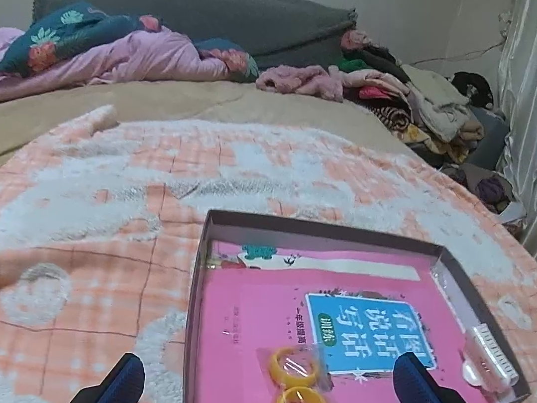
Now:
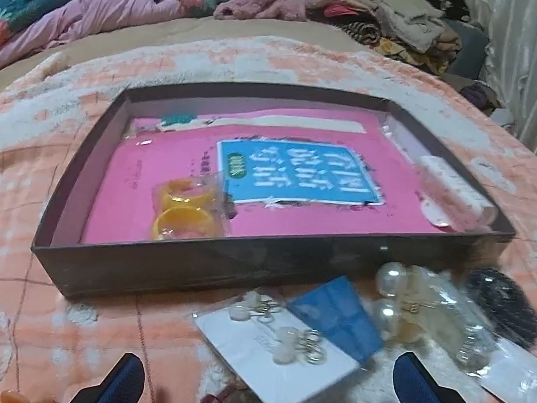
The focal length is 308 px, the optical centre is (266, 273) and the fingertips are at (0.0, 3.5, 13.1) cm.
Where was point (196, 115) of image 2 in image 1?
[276, 249]
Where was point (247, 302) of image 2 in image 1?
out of view
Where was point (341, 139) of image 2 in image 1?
[402, 291]
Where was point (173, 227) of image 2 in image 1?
out of view
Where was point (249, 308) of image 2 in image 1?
out of view
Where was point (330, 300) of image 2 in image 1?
out of view
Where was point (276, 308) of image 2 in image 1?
out of view
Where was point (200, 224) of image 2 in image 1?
out of view
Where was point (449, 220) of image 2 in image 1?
[483, 381]
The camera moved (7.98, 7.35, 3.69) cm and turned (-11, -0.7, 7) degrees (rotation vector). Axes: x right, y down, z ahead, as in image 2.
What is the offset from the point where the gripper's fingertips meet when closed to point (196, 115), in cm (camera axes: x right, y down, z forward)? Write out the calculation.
Match in image 1: (276, 249)
Lens distortion: too large to triangulate
Estimated depth ≈ 28.2 cm
Right of the camera ≈ -7.2 cm
Down from the camera ≈ -16.3 cm
Offset = (right, down, depth) - fingertips = (-7.2, -16.3, 28.2) - (0.0, 3.5, 13.1) = (-7.2, -19.8, 15.1) cm
Between the fingers? no
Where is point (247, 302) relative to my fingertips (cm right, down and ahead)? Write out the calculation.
Match in image 1: out of view, so can't triangulate
Estimated depth ≈ 14.1 cm
Right of the camera = (x - centre x) × depth / focal length = (247 - 266) × 14.1 / 308 = -0.9 cm
Down from the camera = (y - centre y) × depth / focal length = (302 - 273) × 14.1 / 308 = 1.3 cm
Offset = (right, down, depth) - fingertips = (-0.9, 1.3, 14.1) - (0.0, 3.5, 13.1) = (-0.9, -2.2, 1.0) cm
Between the fingers? no
